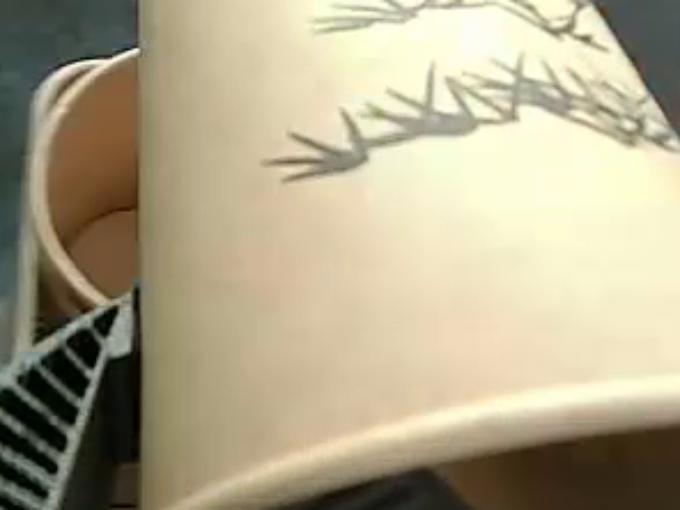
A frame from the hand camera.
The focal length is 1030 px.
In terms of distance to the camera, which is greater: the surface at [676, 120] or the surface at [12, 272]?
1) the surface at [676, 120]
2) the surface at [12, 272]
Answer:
1)
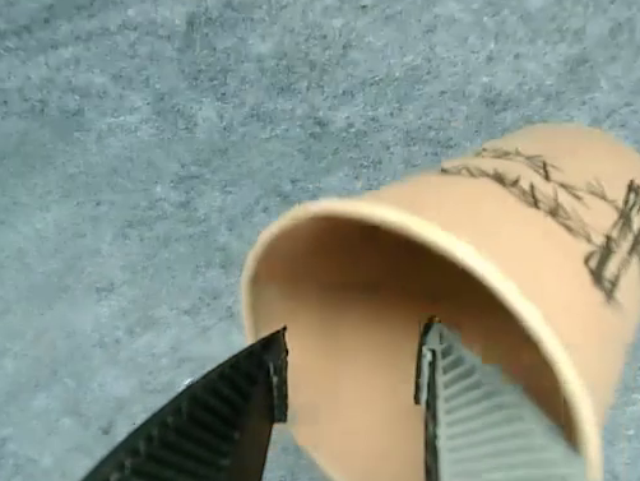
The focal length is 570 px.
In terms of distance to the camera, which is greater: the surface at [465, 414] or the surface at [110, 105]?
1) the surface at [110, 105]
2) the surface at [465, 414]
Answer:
1)
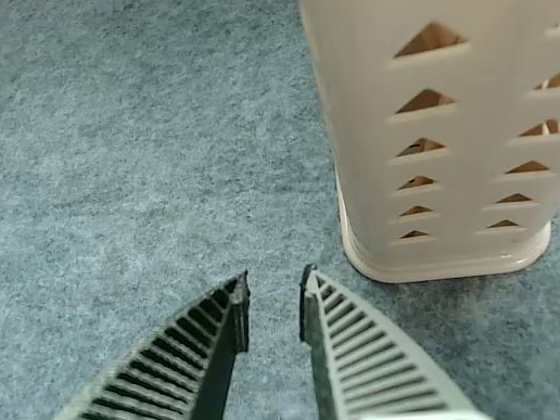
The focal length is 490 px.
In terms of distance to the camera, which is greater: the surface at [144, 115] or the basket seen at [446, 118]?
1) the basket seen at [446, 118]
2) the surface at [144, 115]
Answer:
2)
